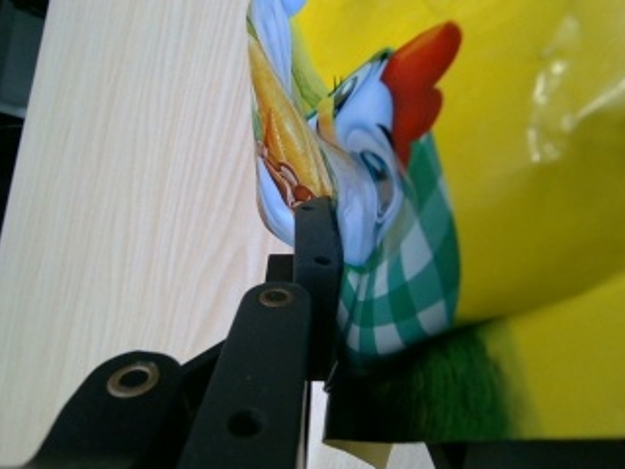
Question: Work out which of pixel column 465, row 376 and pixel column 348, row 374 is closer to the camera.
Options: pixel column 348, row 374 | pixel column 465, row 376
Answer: pixel column 465, row 376

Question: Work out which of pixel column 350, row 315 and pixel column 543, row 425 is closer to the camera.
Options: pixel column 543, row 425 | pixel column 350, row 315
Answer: pixel column 543, row 425

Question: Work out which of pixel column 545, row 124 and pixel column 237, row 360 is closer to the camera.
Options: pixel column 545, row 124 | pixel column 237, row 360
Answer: pixel column 545, row 124

